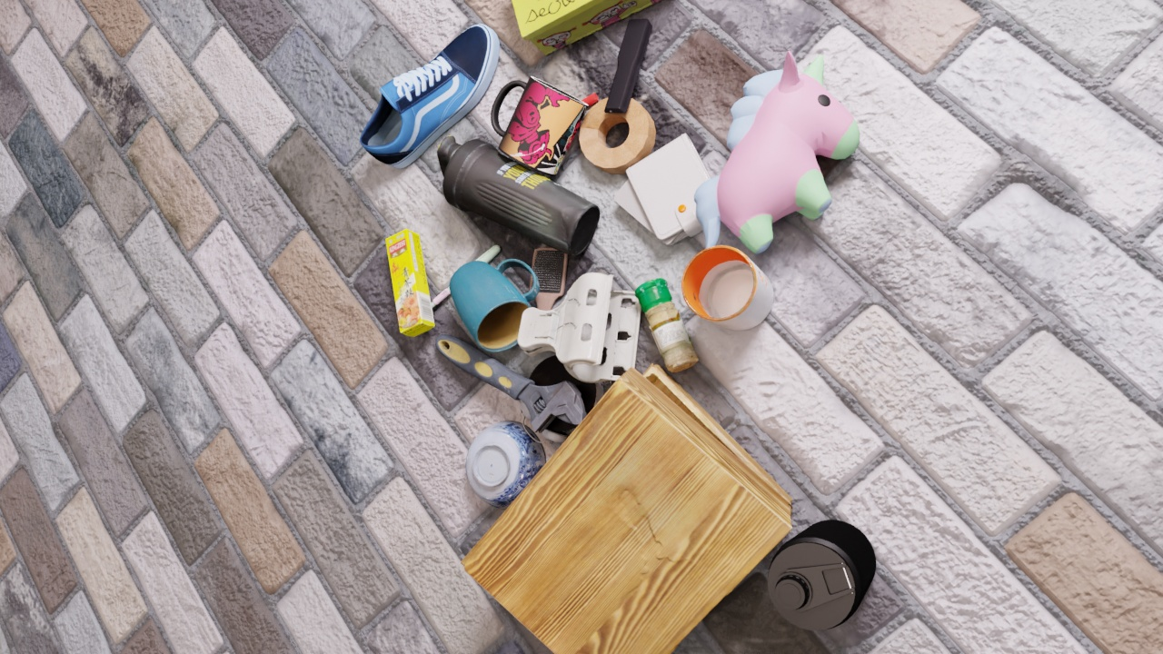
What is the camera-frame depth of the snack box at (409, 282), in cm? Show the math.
Edge pixels: (402, 230), (417, 335)
Actual size across the view ~ 14.7 cm
Size in pixels = sqrt((417 - 402)**2 + (335 - 230)**2) = 106 px
Focal length ~ 830 px
Depth = focal length * actual size / size in pixels = 830 * 14.7 / 106 = 115.1 cm
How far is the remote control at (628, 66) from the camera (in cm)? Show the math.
Edge pixels: (641, 18), (615, 113)
Actual size across the view ~ 12.4 cm
Size in pixels = sqrt((641 - 615)**2 + (113 - 18)**2) = 98 px
Depth = focal length * actual size / size in pixels = 830 * 12.4 / 98 = 105.0 cm
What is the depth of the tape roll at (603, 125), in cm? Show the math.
Edge pixels: (578, 135), (655, 135)
Actual size across the view ~ 9.8 cm
Size in pixels = 655 - 578 = 77 px
Depth = focal length * actual size / size in pixels = 830 * 9.8 / 77 = 105.6 cm
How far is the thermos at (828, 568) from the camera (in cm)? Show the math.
Edge pixels: (823, 520), (823, 630)
Actual size across the view ~ 10.7 cm
Size in pixels = 630 - 520 = 110 px
Depth = focal length * actual size / size in pixels = 830 * 10.7 / 110 = 80.7 cm
